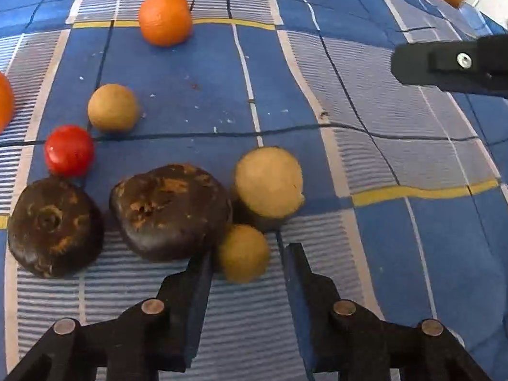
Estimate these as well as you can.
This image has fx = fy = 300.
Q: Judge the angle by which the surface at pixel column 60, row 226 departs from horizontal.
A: 11 deg
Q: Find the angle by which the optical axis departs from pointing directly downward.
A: 28 deg
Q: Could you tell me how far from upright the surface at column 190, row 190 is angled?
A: 72 deg
